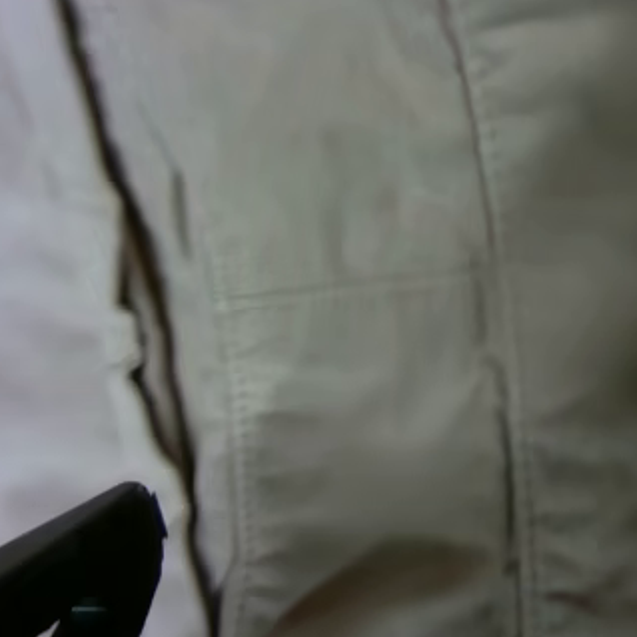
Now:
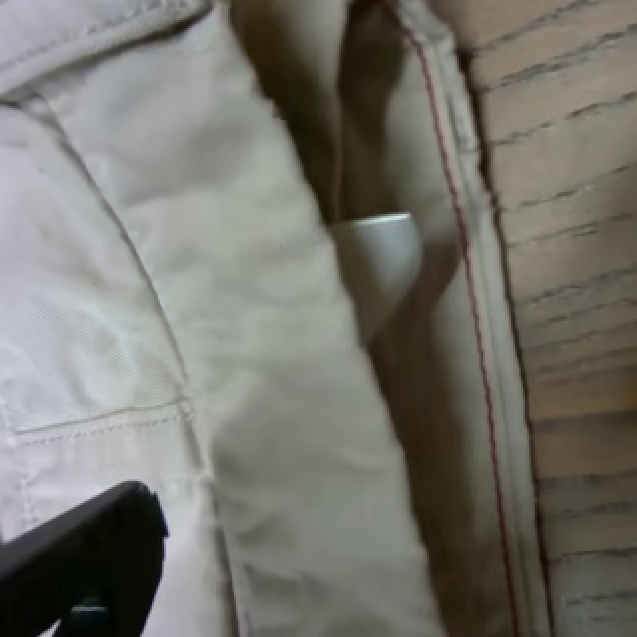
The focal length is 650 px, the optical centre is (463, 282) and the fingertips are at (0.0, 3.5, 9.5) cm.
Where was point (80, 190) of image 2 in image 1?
[419, 8]
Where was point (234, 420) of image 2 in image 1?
[549, 290]
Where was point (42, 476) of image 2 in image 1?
[260, 346]
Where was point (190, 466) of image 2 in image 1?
[471, 341]
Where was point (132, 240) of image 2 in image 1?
[468, 74]
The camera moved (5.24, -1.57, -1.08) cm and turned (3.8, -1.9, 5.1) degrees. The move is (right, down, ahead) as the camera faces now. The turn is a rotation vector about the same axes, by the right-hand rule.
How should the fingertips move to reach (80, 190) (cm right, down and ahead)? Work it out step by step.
In image 1: (419, 8)
Lens distortion: small
Without the rotation = (419, 8) rotated by (-3.8, 1.9, -5.1) degrees = (420, 62)
Disparity in x = 420 - 80 = 340 px
Pixels from centre = 420 - 463 = -43 px
Depth = (focal length * move right - pixels from centre * move ahead) / disparity = (650 * 5.24 - (-43) * (-1.08)) / 340 = (3406 - 46.44) / 340 = 3359.56 / 340 = 9.9 cm
Right of the camera = (x - centre x) * depth / focal length = (80 - 463) * 9.9 / 650 = -5.8 cm
Down from the camera = (y - centre y) * depth / focal length = (190 - 282) * 9.9 / 650 = -1.4 cm
Offset = (right, down, depth) - fingertips = (-5.8, -1.4, 9.9) - (0.0, 3.5, 9.5) = (-5.8, -4.9, 0.4) cm
Between the fingers? no
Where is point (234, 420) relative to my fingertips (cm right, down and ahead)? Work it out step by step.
In image 1: (549, 290)
Lens distortion: small
Without the rotation = (549, 290) rotated by (-3.8, 1.9, -5.1) degrees = (574, 325)
Disparity in x = 574 - 234 = 340 px
Pixels from centre = 574 - 463 = 111 px
Depth = (focal length * move right - pixels from centre * move ahead) / disparity = (650 * 5.24 - 111 * (-1.08)) / 340 = (3406 - (-119.88)) / 340 = 3525.88 / 340 = 10.4 cm
Right of the camera = (x - centre x) * depth / focal length = (234 - 463) * 10.4 / 650 = -3.7 cm
Down from the camera = (y - centre y) * depth / focal length = (420 - 282) * 10.4 / 650 = 2.2 cm
Offset = (right, down, depth) - fingertips = (-3.7, 2.2, 10.4) - (0.0, 3.5, 9.5) = (-3.7, -1.3, 0.9) cm
Between the fingers? maybe
